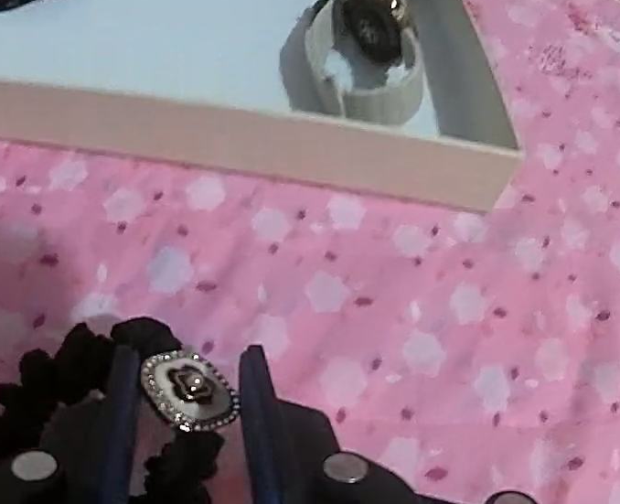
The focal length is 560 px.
Camera distance of pixel column 123, row 177? 19.7 cm
Between pixel column 593, row 162 and pixel column 258, row 273, which is further from where the shot was taken? pixel column 593, row 162
Could you work out the distance between pixel column 201, row 412 and pixel column 434, row 408? 8.4 cm
Am I right that pixel column 385, row 109 is closer to the camera than pixel column 201, row 412, or not? Return a boolean. false
So how far away from us is pixel column 434, row 408 in this picture? 17.0 cm
Tell me how far into the scene pixel column 523, row 334 sits, measured from the camera. 19.2 cm
